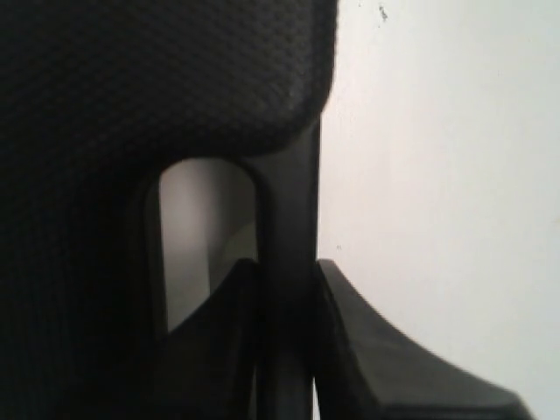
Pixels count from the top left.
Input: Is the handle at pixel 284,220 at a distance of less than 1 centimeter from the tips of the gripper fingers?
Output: No.
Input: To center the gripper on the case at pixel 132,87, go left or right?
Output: left
